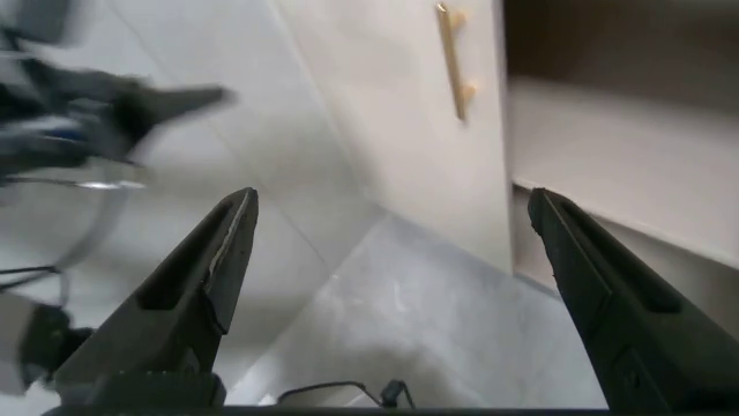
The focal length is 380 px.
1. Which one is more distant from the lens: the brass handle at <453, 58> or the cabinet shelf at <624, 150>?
the cabinet shelf
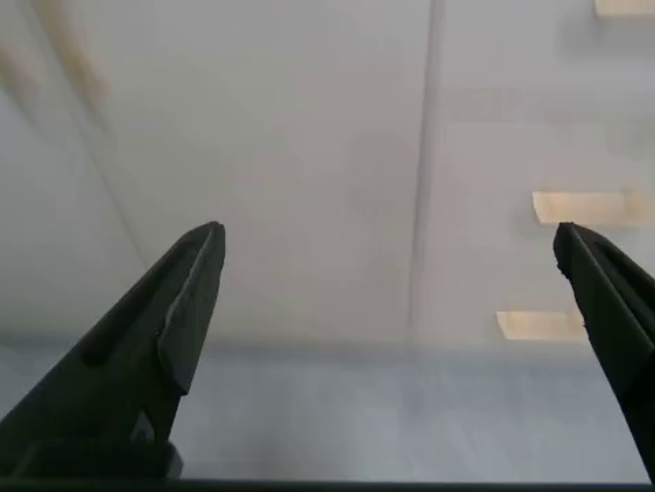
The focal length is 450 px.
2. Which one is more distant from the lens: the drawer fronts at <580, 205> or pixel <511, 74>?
the drawer fronts at <580, 205>
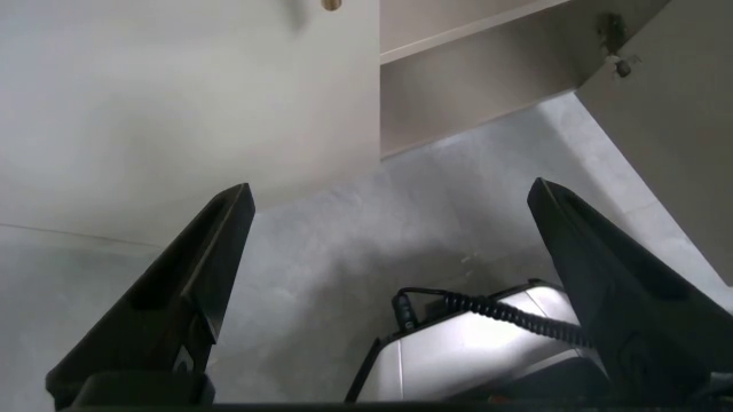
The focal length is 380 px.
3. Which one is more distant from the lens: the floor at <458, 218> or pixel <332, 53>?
the floor at <458, 218>
